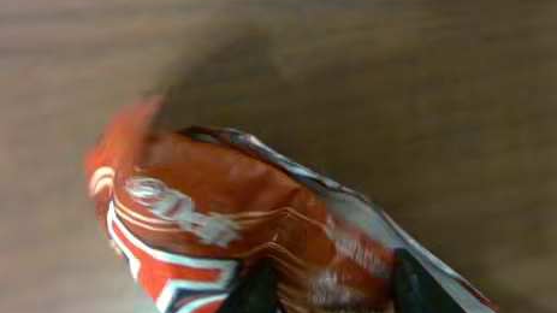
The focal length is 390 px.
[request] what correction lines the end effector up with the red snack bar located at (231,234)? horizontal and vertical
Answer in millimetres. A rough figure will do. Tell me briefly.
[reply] 19 mm left and 19 mm up.
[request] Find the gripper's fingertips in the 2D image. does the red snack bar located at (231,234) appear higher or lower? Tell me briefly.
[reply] In the 2D image, the red snack bar located at (231,234) appears higher than the gripper's fingertips.
